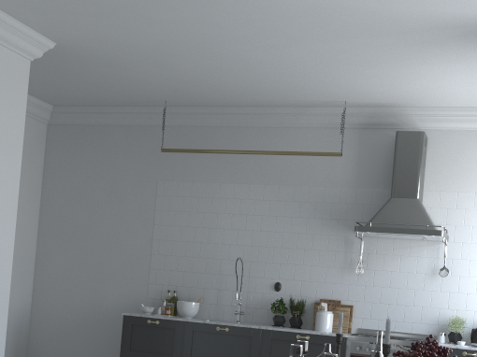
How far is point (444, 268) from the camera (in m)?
8.139
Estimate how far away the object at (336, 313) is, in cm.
859.1
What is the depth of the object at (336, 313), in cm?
853.9
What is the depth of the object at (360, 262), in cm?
841.7
